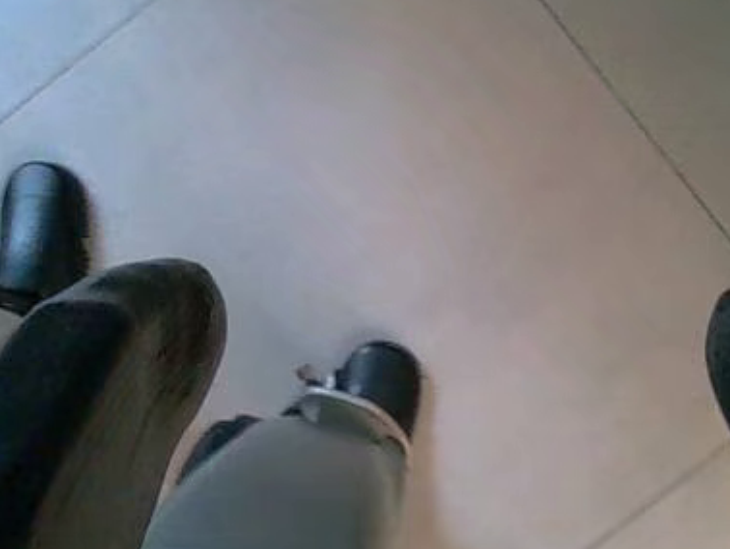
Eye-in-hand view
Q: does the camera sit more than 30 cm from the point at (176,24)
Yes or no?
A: Yes
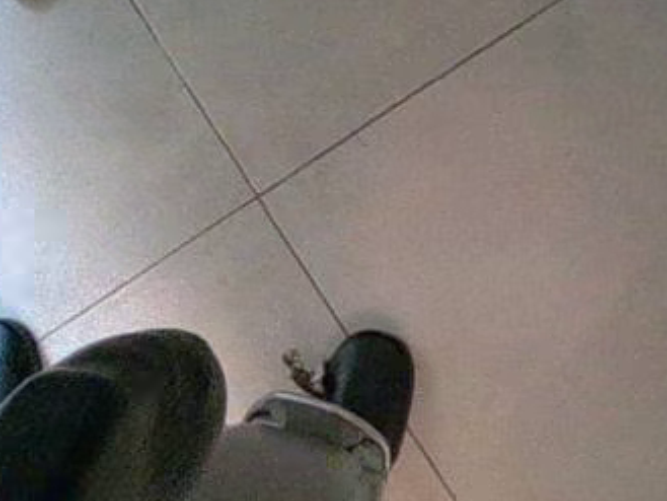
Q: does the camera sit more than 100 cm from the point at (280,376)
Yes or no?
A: No
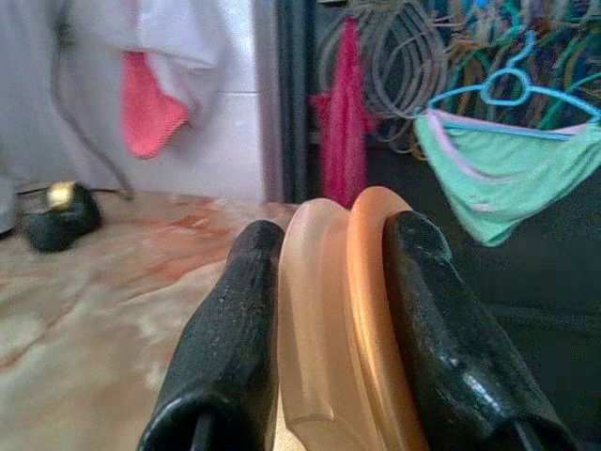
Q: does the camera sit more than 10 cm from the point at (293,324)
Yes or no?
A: No
